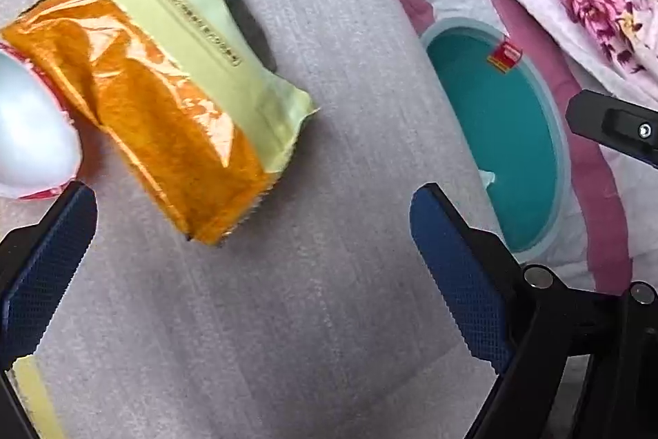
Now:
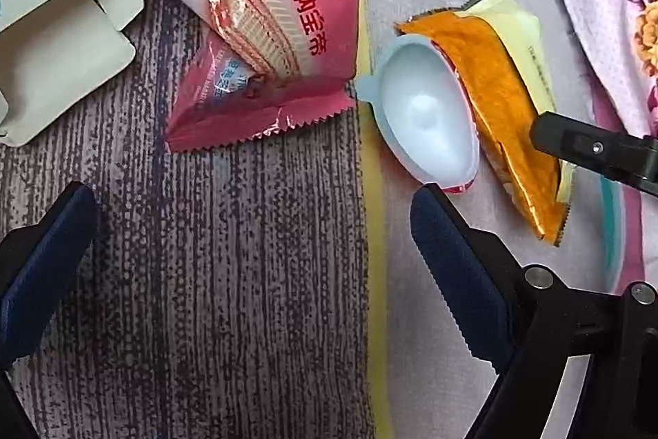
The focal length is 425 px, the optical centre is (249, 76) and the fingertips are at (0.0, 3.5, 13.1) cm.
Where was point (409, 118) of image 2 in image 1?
out of view
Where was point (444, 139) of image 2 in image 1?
[33, 140]
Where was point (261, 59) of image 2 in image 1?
out of view
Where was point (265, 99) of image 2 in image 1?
out of view
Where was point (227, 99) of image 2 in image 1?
out of view
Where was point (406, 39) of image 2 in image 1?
out of view
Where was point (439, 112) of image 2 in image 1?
[20, 113]
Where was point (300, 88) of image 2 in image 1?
out of view
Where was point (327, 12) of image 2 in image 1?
out of view
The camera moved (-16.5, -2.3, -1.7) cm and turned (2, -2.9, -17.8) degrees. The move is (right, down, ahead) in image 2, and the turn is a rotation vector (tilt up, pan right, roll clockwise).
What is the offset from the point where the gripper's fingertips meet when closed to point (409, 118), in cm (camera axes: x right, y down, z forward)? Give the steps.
Same point in image 1: out of view, so can't triangulate
Depth ≈ 16.9 cm
Right of the camera ≈ 6.7 cm
Down from the camera ≈ 1.8 cm
From the fingertips = (right, down, depth) − fingertips = (6.7, 1.8, 16.9) − (0.0, 3.5, 13.1) = (6.7, -1.7, 3.8) cm
Is that point where the fingertips would close? no
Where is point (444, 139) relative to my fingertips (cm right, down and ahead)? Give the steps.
Same point in image 1: (33, 140)
Lens distortion: too large to triangulate
Depth ≈ 17.1 cm
Right of the camera ≈ 8.5 cm
Down from the camera ≈ 2.8 cm
From the fingertips = (right, down, depth) − fingertips = (8.5, 2.8, 17.1) − (0.0, 3.5, 13.1) = (8.5, -0.7, 4.0) cm
Is that point where the fingertips would close? no
